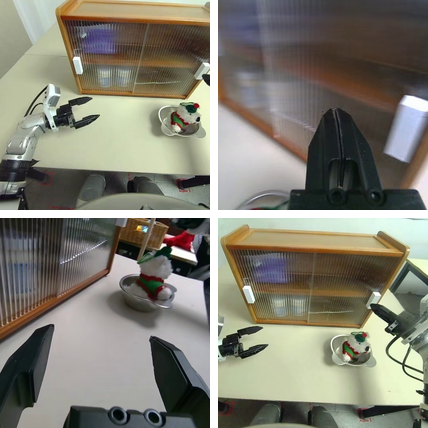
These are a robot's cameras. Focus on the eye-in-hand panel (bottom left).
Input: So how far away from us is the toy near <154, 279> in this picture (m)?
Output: 0.395 m
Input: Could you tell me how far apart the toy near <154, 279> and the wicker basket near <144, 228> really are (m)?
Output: 0.646 m
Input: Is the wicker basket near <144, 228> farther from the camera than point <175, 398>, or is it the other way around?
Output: The wicker basket near <144, 228>
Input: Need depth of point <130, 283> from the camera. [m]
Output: 0.444 m
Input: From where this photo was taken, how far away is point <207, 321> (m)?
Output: 0.425 m
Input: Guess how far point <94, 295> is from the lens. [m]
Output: 0.413 m
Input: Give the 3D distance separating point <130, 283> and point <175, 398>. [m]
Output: 0.391 m
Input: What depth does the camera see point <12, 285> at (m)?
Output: 0.217 m
